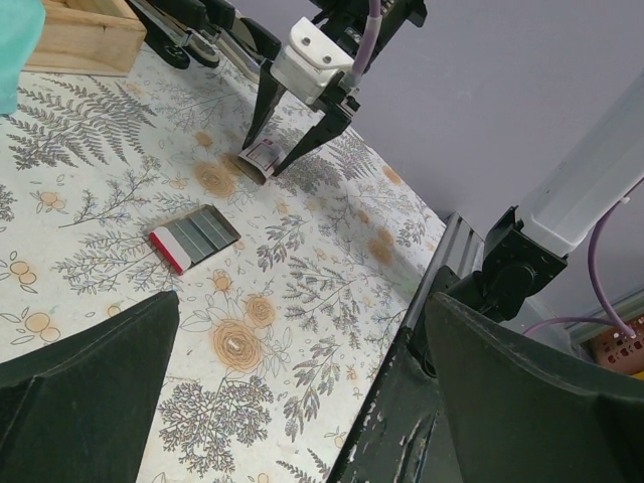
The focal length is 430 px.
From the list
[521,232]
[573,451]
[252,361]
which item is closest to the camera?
[573,451]

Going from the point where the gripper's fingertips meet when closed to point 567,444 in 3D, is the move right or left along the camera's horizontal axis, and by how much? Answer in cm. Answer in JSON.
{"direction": "right", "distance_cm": 4.7}

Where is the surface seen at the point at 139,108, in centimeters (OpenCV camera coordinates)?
(-17.3, -12.6, 40.4)

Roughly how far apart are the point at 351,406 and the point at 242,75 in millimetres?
447

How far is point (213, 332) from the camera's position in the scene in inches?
12.04

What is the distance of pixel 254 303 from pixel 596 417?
30.0 centimetres

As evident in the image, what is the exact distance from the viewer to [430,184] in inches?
30.93

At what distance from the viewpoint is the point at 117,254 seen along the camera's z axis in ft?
0.962

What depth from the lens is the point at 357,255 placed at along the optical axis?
49.2 cm

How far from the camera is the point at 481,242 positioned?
2.564 ft

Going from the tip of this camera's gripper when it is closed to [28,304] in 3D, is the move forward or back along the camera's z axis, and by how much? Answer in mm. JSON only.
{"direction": "forward", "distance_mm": 88}

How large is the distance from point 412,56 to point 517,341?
0.697 m

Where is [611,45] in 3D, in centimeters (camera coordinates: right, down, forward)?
(40.1, -27.2, 60.9)

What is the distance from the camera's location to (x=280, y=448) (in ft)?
0.929

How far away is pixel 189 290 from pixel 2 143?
0.531 ft

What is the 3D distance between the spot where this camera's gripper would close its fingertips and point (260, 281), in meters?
0.223

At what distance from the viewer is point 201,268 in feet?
1.099

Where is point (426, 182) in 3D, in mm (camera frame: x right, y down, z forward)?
(187, -106, 786)

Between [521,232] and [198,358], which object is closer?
[198,358]

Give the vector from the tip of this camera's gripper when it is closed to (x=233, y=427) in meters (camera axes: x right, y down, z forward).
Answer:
(-0.049, 0.098, 0.123)

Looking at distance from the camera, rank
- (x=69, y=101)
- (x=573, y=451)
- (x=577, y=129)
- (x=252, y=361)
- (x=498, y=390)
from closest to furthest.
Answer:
1. (x=573, y=451)
2. (x=498, y=390)
3. (x=252, y=361)
4. (x=69, y=101)
5. (x=577, y=129)

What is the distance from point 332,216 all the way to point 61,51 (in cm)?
30.5

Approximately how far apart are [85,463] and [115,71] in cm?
40.8

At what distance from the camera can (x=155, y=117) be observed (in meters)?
0.411

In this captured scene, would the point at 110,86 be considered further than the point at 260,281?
Yes

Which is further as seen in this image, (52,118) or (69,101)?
(69,101)

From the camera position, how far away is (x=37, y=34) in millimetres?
307
